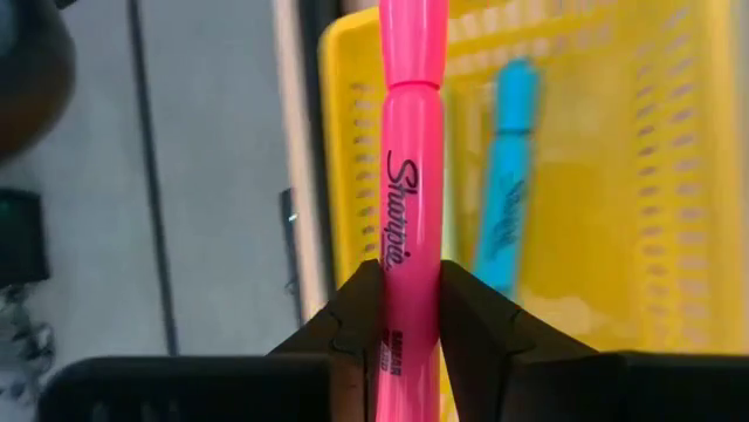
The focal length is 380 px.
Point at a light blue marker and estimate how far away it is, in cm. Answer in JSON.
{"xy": [507, 188], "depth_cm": 14.4}
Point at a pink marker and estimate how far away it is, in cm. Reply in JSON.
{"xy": [407, 176], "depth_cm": 8.8}
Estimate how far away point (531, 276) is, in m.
0.160
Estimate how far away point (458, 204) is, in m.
0.166
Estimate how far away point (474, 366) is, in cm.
7.2
